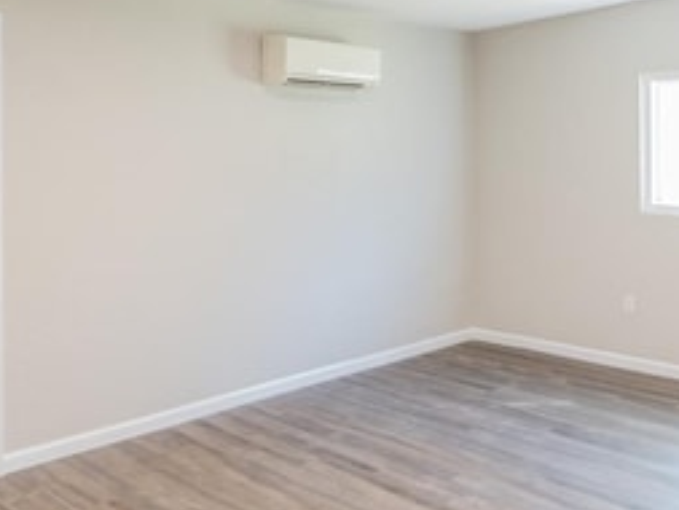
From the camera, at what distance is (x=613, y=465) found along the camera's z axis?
365cm

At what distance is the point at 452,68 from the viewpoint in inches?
224

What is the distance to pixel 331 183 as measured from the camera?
4.99 meters

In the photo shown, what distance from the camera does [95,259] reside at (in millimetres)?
3984

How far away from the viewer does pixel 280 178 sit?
4.70m

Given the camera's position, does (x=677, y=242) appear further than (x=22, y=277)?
Yes

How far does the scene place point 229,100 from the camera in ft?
14.4

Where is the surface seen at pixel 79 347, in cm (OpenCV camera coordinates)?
(-127, 43, 399)

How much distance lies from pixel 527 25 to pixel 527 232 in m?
1.50

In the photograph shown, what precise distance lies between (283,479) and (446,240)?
8.74 ft

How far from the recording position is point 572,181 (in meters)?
5.29

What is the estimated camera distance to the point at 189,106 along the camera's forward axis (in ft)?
13.9

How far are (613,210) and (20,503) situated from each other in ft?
12.4

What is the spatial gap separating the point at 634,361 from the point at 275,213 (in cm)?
251

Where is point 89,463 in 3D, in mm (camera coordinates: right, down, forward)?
(-1165, 946, 3904)

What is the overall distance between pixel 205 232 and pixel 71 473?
4.44 feet

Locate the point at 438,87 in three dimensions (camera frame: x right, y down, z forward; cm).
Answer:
(74, -126, 560)

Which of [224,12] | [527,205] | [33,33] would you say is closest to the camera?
[33,33]

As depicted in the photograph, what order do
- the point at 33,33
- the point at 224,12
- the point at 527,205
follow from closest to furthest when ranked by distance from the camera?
the point at 33,33
the point at 224,12
the point at 527,205

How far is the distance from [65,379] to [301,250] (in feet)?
5.09

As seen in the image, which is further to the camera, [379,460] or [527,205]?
[527,205]

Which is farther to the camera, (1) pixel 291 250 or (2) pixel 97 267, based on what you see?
(1) pixel 291 250

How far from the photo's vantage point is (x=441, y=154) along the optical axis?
5706mm
